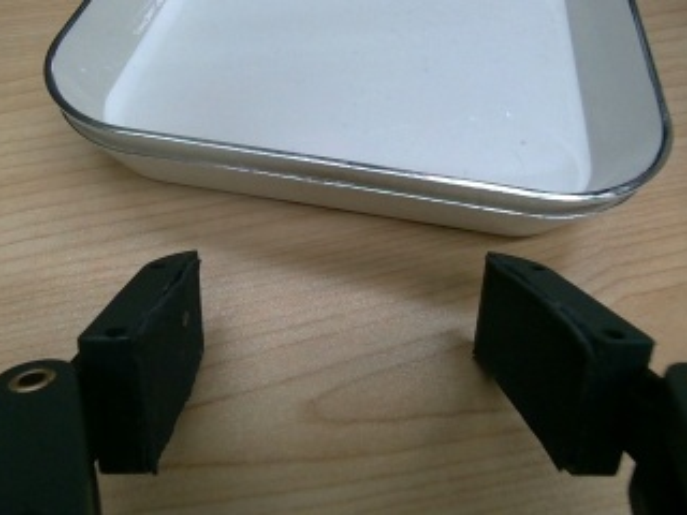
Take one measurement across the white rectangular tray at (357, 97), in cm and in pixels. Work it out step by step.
Real span ≈ 14.4 cm
Opposite edges: (65, 118), (668, 118)
Apparent span = 668 − 65 = 603 px
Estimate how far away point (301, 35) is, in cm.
16.2
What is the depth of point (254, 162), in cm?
10.7
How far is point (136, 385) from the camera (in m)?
0.066
